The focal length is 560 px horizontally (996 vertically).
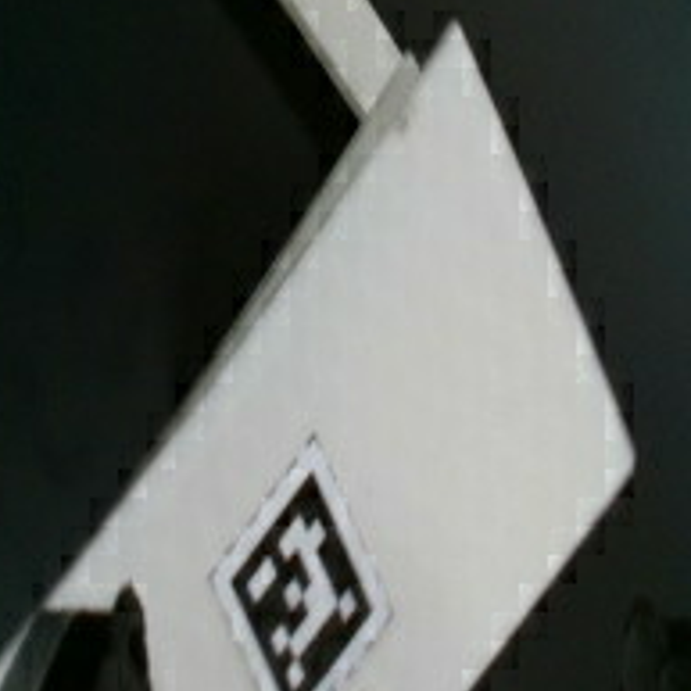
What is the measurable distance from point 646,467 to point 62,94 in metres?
0.297

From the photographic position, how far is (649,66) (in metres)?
0.269

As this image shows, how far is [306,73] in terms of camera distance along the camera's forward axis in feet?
0.856

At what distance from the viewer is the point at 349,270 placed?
10.4 cm

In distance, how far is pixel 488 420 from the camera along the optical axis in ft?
0.351

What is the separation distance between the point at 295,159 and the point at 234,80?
34mm

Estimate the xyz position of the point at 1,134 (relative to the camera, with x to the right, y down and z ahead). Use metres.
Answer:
(-0.153, -0.053, 0.256)

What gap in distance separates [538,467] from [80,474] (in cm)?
22.9

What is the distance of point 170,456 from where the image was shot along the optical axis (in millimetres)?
104

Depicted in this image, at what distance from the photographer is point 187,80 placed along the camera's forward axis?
0.258m

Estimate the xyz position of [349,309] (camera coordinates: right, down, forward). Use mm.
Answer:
(1, -4, 104)

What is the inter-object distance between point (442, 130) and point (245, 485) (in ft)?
0.169

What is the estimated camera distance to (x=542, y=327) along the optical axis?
0.347 ft

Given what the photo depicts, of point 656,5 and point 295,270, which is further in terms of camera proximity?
point 656,5

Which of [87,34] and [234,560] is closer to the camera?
[234,560]

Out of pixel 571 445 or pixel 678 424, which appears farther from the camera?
pixel 678 424

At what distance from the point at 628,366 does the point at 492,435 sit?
0.207m

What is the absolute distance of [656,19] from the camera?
267 millimetres

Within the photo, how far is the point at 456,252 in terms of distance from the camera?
0.104 metres

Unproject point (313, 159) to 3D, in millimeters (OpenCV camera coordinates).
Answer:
(-15, -49, 264)

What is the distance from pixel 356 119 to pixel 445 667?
181 millimetres
